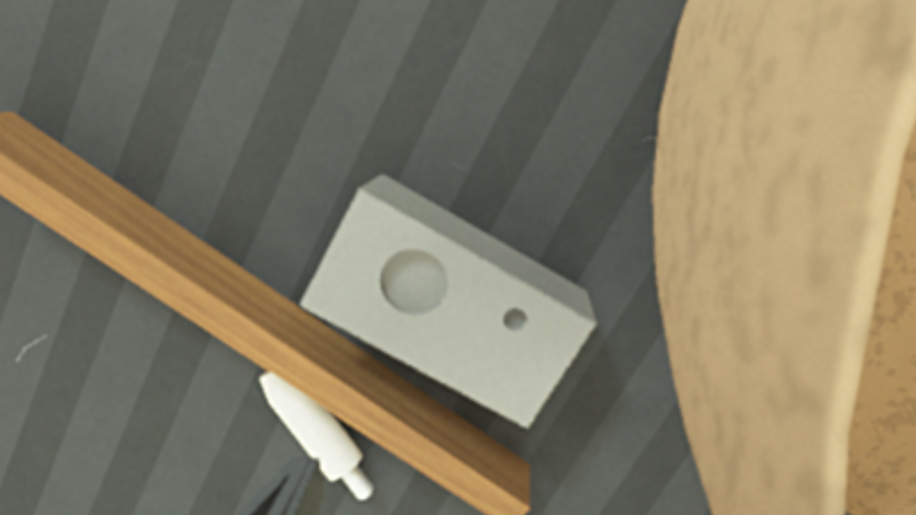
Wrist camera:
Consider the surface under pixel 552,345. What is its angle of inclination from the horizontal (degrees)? 0
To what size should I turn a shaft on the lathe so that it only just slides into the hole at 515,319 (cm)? 0.6
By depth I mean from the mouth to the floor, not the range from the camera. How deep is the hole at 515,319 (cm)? 0.3
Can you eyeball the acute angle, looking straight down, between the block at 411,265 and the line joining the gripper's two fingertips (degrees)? 32
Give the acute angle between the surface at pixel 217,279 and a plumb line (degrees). 0
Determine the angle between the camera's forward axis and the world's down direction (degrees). 14
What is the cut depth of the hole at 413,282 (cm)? 0.4
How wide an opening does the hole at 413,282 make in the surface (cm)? 1.6
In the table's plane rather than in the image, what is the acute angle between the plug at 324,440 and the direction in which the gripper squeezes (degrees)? 60
